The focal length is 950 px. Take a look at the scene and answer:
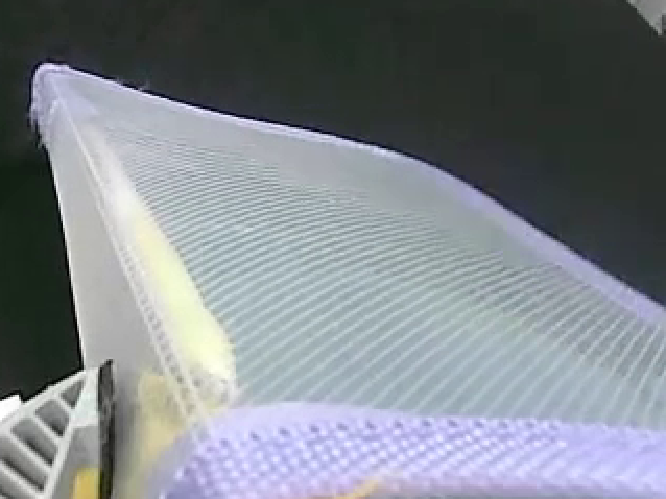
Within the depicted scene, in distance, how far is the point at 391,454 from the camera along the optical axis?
4.11 inches

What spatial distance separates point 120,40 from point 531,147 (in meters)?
0.177

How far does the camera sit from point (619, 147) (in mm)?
428

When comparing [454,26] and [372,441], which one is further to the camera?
[454,26]

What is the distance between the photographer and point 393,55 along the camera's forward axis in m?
0.383

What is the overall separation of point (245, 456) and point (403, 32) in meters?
0.311

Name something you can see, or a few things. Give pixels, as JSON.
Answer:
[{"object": "pouch", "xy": [403, 305]}]

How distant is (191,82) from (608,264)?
0.618 ft

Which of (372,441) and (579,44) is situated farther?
(579,44)

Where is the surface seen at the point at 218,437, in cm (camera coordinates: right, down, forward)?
(-1.2, 2.0, 10.2)

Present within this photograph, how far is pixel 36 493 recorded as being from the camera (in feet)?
0.336

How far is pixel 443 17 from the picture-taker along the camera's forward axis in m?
0.400

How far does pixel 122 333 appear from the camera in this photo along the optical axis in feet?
0.479

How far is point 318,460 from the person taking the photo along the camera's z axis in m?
0.101

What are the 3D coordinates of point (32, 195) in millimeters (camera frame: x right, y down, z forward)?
(-96, -17, 295)

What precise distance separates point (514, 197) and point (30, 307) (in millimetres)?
201

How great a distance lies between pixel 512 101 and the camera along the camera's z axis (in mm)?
406

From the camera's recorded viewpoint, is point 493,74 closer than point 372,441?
No
